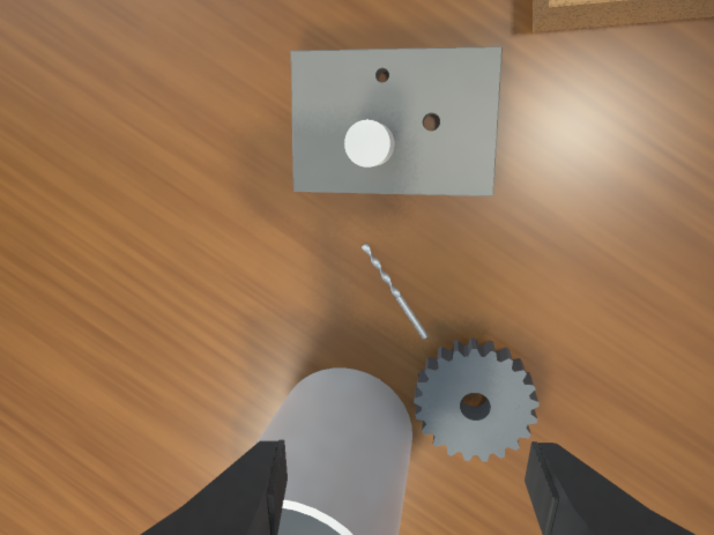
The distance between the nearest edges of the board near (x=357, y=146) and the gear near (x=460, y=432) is 0.07 m.
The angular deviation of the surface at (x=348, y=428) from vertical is 0°.
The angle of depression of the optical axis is 73°.
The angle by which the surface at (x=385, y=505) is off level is 90°.
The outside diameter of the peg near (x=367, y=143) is 0.02 m.
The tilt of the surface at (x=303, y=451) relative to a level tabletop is 90°.
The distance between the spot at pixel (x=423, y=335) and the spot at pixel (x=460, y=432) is 0.05 m.
